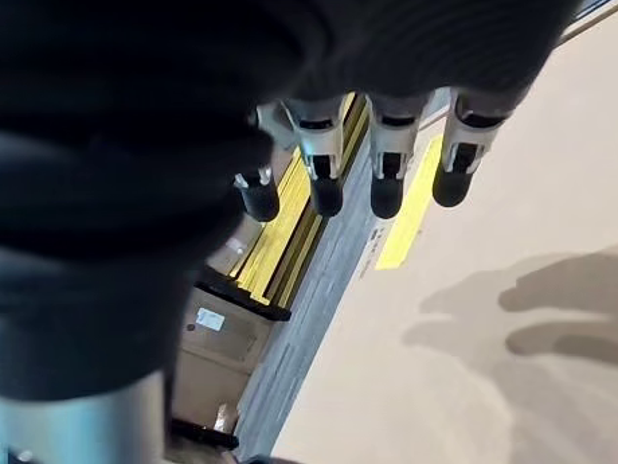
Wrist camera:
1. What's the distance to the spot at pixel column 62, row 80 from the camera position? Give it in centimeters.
The spot at pixel column 62, row 80 sits about 6.6 cm away.
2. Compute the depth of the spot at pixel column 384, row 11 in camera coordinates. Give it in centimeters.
Estimated at 8.0 cm.
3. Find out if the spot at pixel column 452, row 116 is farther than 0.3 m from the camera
No.
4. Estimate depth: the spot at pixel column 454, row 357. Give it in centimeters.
About 19.6 cm.
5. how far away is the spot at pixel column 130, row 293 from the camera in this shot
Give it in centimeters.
The spot at pixel column 130, row 293 sits about 10.4 cm away.
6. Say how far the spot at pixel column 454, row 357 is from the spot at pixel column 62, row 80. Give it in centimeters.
Looks like 18.5 cm.
